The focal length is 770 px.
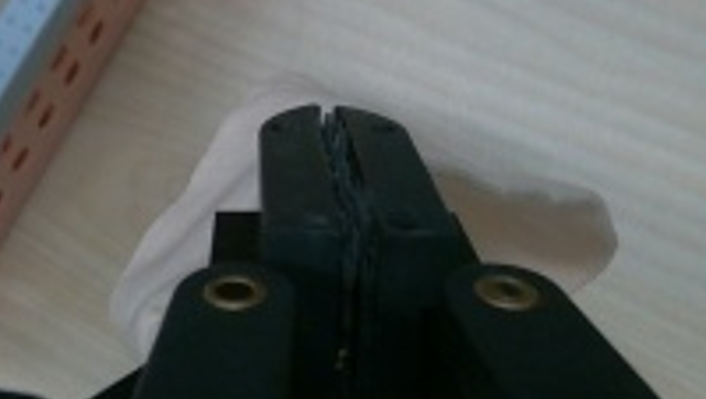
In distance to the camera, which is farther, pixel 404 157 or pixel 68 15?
pixel 68 15

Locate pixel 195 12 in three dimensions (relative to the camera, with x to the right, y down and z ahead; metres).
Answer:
(-0.054, -0.064, 0.252)

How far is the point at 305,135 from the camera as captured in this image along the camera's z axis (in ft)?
0.340

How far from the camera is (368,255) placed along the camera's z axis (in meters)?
0.082

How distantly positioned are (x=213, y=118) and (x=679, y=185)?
14.6 centimetres

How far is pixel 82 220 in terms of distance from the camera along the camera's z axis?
0.785ft

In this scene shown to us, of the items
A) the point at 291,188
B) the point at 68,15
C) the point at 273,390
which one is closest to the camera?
the point at 273,390

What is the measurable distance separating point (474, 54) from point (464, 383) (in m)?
0.197

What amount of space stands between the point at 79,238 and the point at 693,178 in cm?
19.2

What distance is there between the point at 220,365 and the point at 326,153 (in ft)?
0.137

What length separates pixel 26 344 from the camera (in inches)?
9.15

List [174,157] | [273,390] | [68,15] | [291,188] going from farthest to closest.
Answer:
[174,157]
[68,15]
[291,188]
[273,390]

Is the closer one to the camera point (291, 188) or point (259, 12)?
point (291, 188)

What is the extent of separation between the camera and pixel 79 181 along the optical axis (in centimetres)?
24.1

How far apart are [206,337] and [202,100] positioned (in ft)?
0.626

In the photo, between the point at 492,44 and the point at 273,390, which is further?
the point at 492,44

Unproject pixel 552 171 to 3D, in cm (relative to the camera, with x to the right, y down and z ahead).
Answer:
(6.1, -1.0, 24.8)

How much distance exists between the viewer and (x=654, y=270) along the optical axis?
0.244 meters

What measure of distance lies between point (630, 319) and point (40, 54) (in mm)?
182

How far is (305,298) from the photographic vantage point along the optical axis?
0.081 m

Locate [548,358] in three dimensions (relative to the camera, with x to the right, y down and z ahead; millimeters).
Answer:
(15, 13, 66)

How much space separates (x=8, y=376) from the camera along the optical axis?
0.231m

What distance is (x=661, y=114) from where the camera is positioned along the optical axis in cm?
25.3
